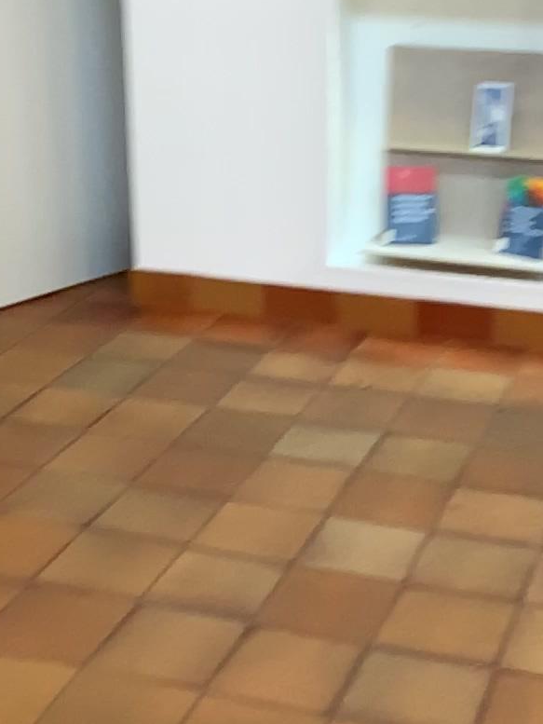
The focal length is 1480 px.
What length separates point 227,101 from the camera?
4562 millimetres

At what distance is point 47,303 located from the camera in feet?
15.5

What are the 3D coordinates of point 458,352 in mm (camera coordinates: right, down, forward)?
(543, -27, 4296)

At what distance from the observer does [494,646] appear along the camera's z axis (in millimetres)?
2883

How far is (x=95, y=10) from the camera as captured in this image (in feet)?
15.8

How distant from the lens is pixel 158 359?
428 centimetres

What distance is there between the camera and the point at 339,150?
481cm

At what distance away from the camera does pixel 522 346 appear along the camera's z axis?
4.32 meters

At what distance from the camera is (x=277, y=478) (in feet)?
11.7

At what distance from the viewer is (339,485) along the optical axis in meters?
3.54
